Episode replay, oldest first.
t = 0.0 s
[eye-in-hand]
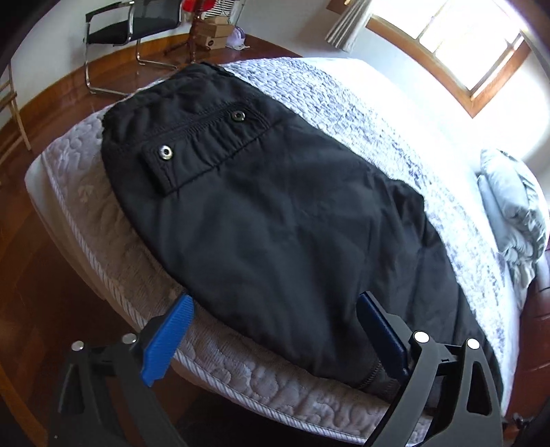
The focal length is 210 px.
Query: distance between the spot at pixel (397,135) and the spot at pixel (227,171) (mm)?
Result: 551
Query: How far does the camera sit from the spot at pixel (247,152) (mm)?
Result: 157
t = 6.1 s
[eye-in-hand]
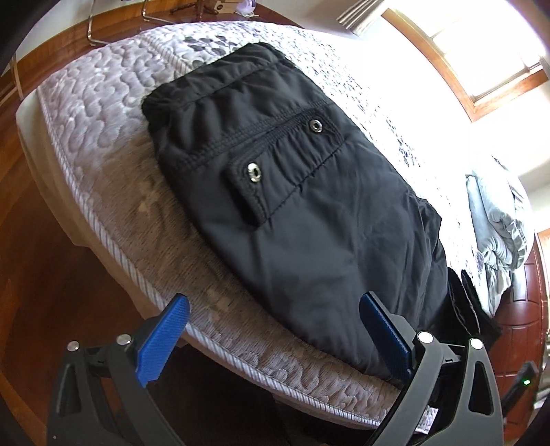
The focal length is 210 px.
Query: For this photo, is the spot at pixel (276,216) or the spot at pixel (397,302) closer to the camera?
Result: spot at pixel (276,216)
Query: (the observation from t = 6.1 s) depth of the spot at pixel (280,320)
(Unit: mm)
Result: 126
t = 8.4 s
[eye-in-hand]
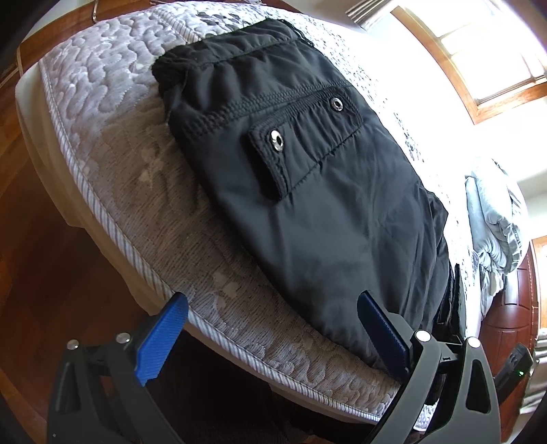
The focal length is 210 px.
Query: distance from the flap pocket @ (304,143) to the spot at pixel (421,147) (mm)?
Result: 673
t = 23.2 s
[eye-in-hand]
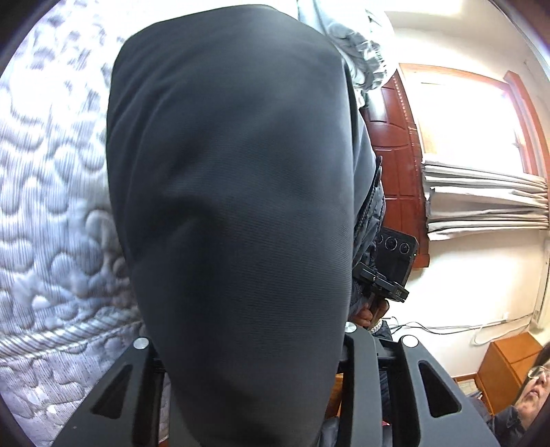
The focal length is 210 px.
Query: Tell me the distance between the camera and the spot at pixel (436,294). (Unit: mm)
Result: 1205
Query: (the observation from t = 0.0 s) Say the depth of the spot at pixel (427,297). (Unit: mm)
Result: 176
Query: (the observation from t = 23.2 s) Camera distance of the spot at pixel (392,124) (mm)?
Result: 1214
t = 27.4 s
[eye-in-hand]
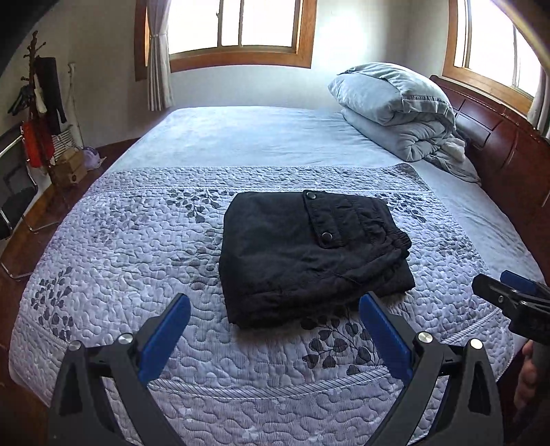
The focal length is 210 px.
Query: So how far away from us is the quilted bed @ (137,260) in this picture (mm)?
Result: 355
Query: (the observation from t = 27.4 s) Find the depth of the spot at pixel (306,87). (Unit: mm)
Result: 1637
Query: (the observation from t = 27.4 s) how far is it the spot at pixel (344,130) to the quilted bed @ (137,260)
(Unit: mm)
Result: 1178
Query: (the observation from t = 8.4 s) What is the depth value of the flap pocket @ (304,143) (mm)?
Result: 129
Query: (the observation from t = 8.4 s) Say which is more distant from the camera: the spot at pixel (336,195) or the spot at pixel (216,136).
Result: spot at pixel (336,195)
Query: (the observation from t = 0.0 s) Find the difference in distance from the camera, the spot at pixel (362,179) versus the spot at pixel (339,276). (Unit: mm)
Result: 44
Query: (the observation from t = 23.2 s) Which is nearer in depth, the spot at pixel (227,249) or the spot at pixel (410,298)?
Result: spot at pixel (227,249)
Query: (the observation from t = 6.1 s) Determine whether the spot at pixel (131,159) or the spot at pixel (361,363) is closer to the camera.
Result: spot at pixel (131,159)
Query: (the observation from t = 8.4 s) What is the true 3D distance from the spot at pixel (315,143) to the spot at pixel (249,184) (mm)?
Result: 66
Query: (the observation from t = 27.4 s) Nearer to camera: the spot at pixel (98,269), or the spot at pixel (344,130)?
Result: spot at pixel (98,269)
